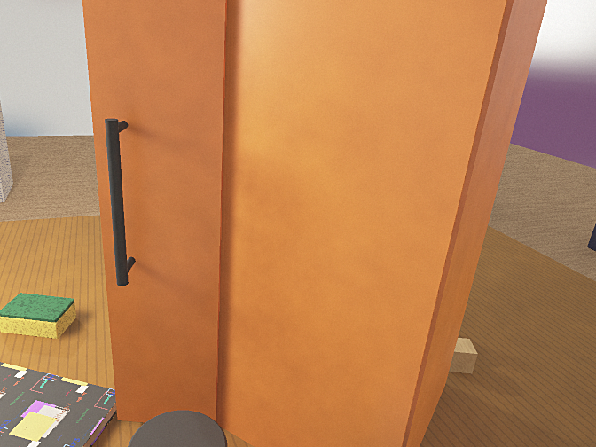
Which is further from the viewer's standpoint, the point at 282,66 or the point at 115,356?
the point at 115,356

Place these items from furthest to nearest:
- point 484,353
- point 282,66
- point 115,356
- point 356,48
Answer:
1. point 484,353
2. point 115,356
3. point 282,66
4. point 356,48

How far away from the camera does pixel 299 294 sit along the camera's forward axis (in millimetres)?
438

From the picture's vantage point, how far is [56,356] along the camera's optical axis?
25.15 inches

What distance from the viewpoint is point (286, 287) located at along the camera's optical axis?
17.45 inches

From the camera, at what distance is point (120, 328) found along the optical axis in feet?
1.62

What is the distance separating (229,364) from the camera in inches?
20.38

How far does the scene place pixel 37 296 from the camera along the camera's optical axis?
709mm

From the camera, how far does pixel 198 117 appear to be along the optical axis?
16.14 inches

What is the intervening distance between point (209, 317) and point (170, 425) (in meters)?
0.14

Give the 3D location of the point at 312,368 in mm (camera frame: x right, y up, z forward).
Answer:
(14, -143, 458)

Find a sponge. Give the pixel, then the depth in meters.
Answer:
[37,315], 0.665 meters

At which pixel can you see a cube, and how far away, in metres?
(463, 356), 0.693 metres

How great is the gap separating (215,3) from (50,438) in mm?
485

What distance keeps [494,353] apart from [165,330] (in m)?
0.53

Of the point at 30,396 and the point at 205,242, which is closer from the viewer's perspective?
the point at 205,242

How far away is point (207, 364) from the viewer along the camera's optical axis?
51.5 cm

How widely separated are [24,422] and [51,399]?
4.0cm

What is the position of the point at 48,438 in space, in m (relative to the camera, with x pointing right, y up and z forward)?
(-0.279, -0.240, 0.495)
